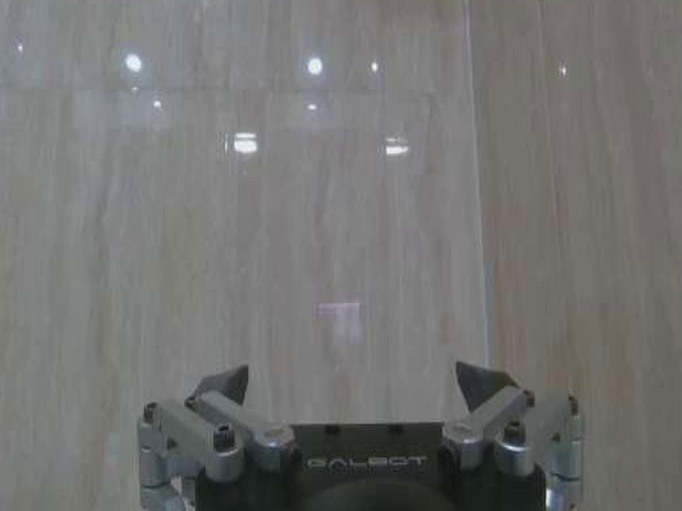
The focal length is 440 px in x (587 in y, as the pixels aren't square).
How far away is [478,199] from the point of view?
0.84 meters

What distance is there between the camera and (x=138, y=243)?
77.6cm

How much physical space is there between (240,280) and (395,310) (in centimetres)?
28.5

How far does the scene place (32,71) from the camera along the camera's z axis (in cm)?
79.9

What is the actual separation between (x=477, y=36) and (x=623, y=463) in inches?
24.52

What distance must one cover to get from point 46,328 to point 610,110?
0.89 metres

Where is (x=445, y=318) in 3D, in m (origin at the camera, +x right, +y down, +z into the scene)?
(0.191, 0.086, 0.799)

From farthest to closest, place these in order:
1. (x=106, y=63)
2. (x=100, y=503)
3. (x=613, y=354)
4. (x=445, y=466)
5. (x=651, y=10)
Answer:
1. (x=106, y=63)
2. (x=100, y=503)
3. (x=613, y=354)
4. (x=651, y=10)
5. (x=445, y=466)

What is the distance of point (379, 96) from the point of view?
2.767ft

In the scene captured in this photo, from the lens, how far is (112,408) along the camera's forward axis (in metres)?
0.74

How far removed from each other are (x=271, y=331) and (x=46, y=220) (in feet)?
1.43

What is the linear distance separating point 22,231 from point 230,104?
410 mm

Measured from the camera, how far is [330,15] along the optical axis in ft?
2.80

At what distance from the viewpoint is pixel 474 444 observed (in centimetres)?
13.0

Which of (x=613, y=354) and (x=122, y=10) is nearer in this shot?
(x=613, y=354)

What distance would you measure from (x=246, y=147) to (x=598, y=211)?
581 millimetres

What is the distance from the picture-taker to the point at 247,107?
2.690ft

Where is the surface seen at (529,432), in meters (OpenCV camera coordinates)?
(0.060, 0.043, 0.139)

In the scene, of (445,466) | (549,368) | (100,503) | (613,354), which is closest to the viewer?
(445,466)

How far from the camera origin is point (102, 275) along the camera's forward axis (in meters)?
0.77

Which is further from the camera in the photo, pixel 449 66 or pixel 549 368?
pixel 449 66

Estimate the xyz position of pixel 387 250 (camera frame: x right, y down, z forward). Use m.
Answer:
(0.086, -0.008, 0.808)

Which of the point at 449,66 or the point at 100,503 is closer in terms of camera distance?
the point at 100,503
